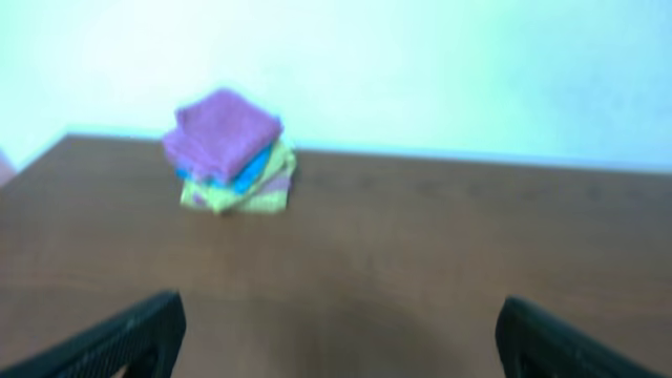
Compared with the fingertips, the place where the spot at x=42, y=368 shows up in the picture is lower.
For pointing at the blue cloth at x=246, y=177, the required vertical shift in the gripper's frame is down.
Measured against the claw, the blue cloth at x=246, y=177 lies left.
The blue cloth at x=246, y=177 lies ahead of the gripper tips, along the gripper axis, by 39.3 centimeters.
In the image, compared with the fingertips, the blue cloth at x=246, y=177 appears higher.
